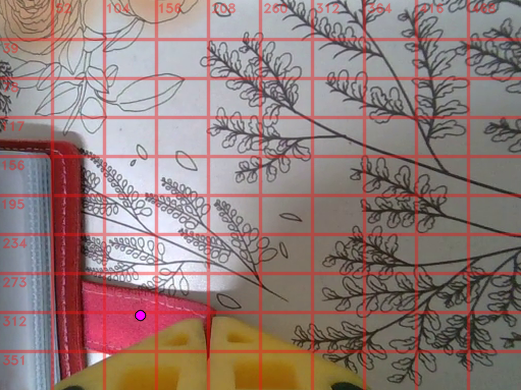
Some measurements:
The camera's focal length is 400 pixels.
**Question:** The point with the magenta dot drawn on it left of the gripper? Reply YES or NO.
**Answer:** YES

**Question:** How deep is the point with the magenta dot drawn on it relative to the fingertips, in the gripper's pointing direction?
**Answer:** Close to 1.5 cm.

